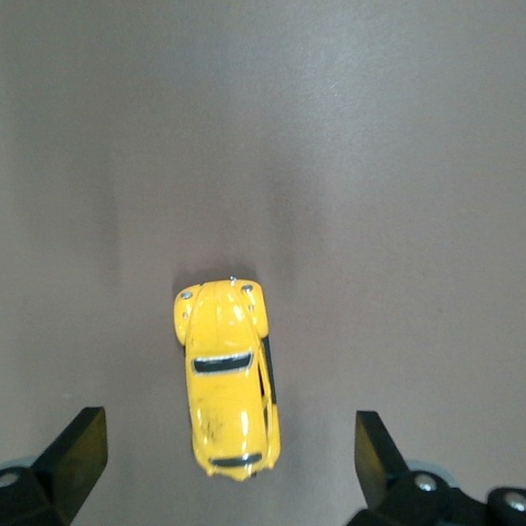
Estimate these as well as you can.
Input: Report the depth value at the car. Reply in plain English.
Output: The car appears at a camera distance of 20.7 centimetres.
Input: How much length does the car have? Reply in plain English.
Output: Measured along its longest side, the car is about 10.1 centimetres.
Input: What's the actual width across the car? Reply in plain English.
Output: The car is approximately 4.4 centimetres in width.
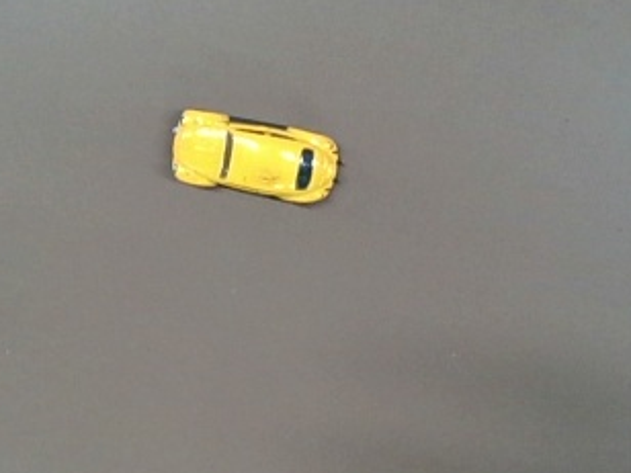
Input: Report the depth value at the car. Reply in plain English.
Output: The car appears at a camera distance of 50.4 centimetres.
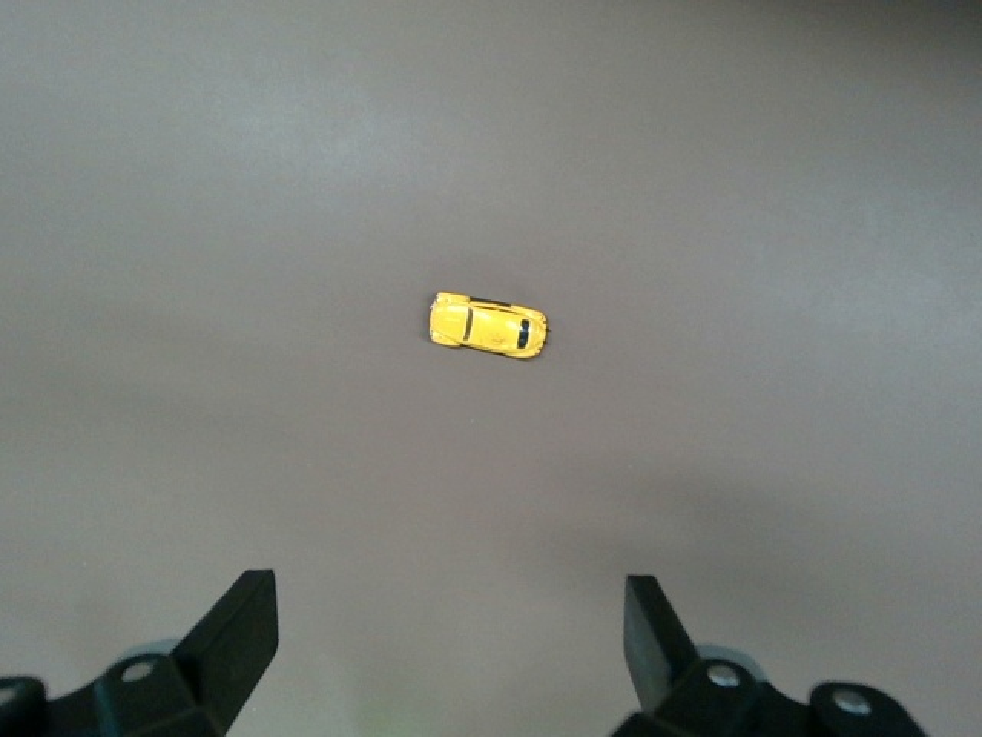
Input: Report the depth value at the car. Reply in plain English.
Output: The car appears at a camera distance of 53.2 centimetres.
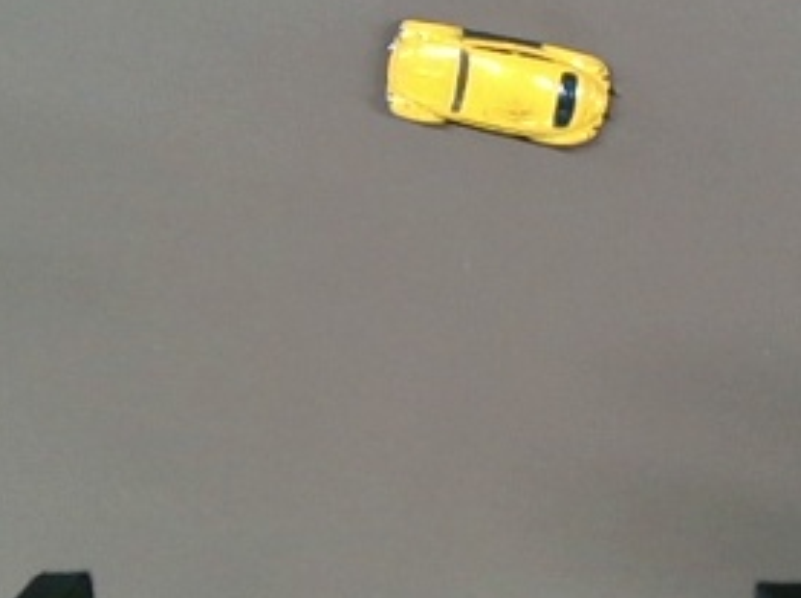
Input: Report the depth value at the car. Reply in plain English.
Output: The car appears at a camera distance of 52.9 centimetres.
